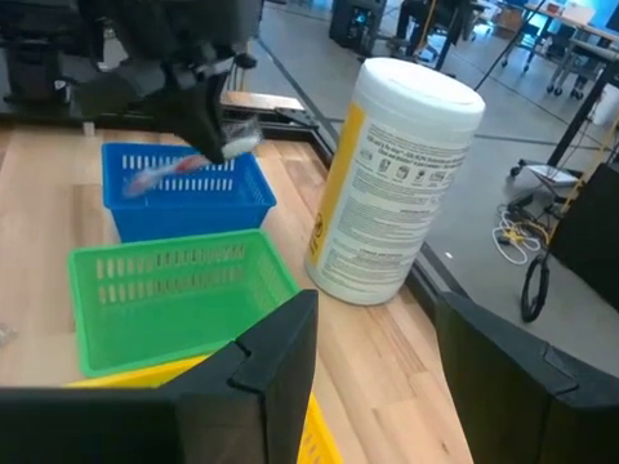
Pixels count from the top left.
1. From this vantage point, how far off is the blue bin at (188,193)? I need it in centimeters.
49.4 centimeters
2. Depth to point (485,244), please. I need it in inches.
85.9 inches
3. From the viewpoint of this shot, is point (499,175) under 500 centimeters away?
Yes
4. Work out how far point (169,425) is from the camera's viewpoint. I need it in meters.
0.035 meters
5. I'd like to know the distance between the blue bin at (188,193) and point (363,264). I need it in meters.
0.230 meters
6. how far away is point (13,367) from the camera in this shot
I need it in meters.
0.296 meters
